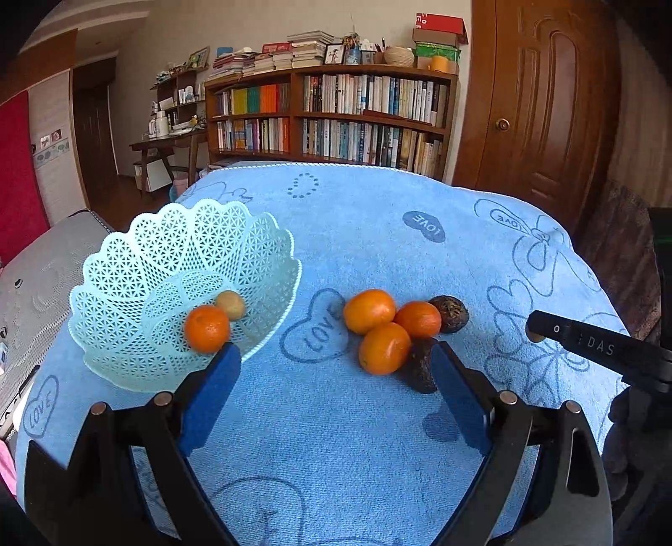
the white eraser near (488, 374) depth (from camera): Not found
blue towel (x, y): (378, 260)
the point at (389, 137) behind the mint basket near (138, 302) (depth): 90.3 cm
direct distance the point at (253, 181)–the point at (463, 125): 115.9 cm
